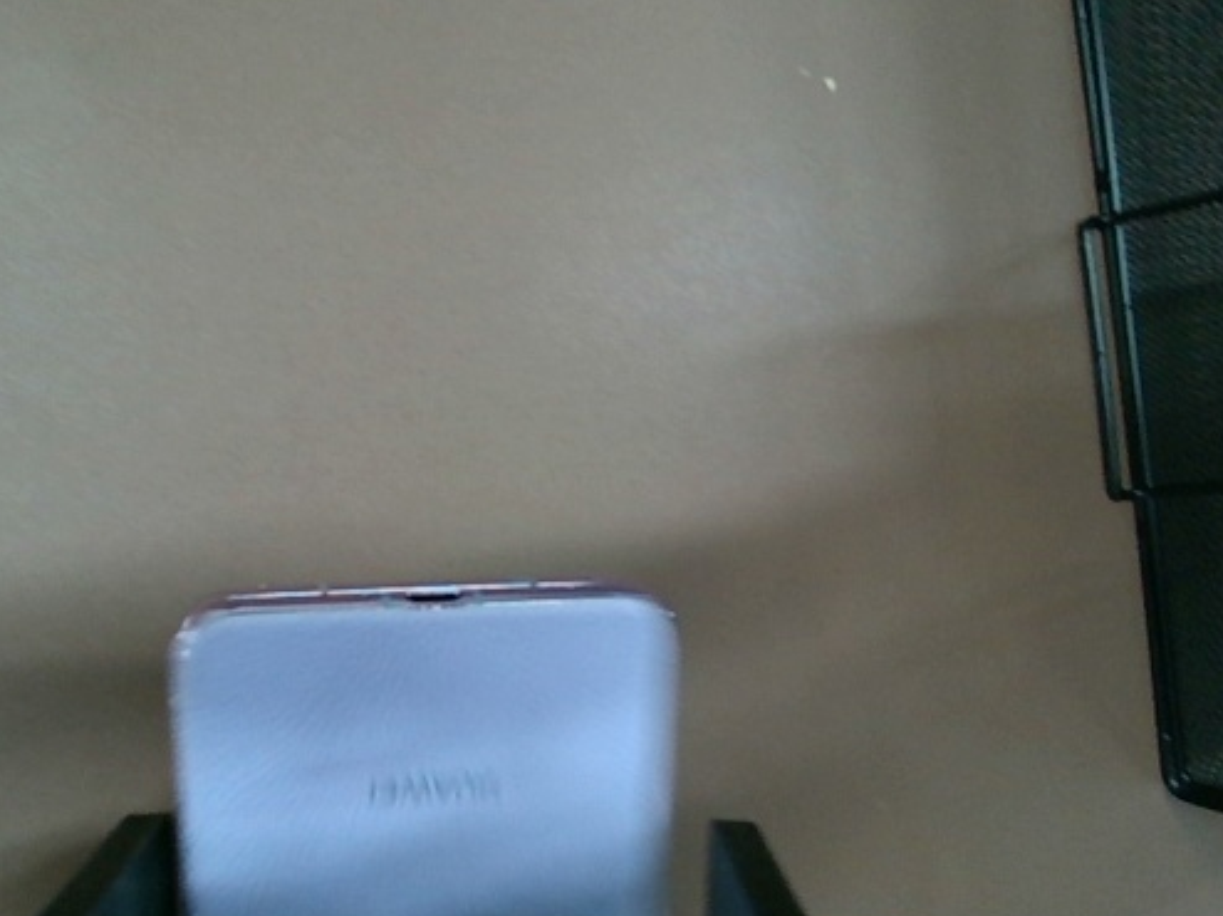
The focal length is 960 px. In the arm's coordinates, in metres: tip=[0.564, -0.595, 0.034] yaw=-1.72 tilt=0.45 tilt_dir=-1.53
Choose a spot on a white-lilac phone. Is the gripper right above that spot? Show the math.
White-lilac phone: at (419, 798)
Where the gripper would land: (442, 846)
Offset right in the image ≈ -0.012 m
Offset up in the image ≈ 0.017 m
Image right, in the arm's axes = (cos(yaw), sin(yaw)) = (cos(-1.72), sin(-1.72)) = (-0.149, -0.989)
Image up, in the arm's axes = (-sin(yaw), cos(yaw)) = (0.989, -0.149)
Move = offset right * image right + offset up * image up = -0.012 * (-0.149, -0.989) + 0.017 * (0.989, -0.149) = (0.019, 0.009) m
Target = tip + move = (0.564, -0.595) + (0.019, 0.009) = (0.583, -0.586) m
Length of the move = sqrt(0.019^2 + 0.009^2) = 0.021 m
Lined up (within 0.02 m)? 0.021 >= 0.02, so no
